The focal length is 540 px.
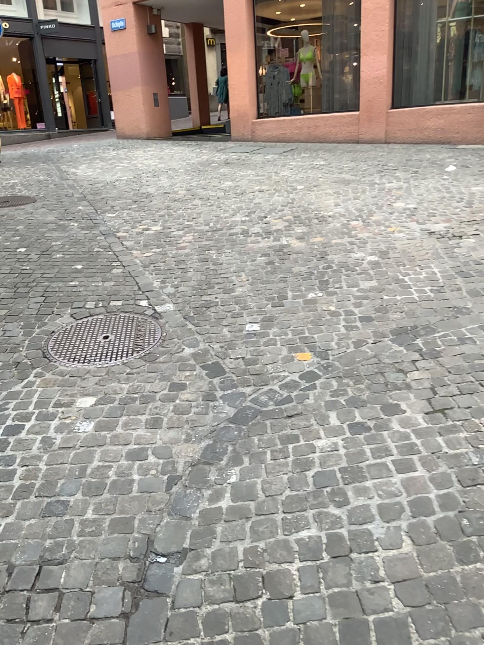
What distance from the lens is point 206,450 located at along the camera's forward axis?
7.63ft

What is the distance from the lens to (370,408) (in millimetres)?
2441

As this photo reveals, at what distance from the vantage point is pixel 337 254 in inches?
173

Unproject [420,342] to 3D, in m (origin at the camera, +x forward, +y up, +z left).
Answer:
(2.98, -0.15, -1.00)

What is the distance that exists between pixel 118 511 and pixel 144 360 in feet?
3.83

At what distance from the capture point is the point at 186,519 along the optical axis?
77.4 inches

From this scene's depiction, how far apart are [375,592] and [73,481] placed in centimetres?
123

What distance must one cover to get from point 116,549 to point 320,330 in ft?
5.96

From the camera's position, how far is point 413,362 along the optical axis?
2.78 m

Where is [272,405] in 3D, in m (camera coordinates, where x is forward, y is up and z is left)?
(2.58, -0.43, -0.15)

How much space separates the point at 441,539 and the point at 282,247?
321 centimetres

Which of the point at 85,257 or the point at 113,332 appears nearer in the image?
the point at 113,332

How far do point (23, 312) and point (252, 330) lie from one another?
162cm

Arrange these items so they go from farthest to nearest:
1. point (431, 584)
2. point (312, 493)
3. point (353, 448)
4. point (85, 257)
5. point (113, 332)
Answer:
point (85, 257) > point (113, 332) > point (353, 448) > point (312, 493) > point (431, 584)

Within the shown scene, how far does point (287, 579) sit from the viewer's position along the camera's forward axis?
1.68 metres

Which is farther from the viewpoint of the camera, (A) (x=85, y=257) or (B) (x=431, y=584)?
(A) (x=85, y=257)

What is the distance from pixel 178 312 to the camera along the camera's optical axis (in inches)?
144

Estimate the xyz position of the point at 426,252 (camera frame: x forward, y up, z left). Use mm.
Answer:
(4301, 508, -1482)

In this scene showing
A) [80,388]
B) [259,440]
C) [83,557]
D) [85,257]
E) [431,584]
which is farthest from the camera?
[85,257]

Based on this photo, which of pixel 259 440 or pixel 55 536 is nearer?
pixel 55 536

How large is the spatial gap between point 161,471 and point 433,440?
1112mm

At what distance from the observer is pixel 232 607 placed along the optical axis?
64.0 inches

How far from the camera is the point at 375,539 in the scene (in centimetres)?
177
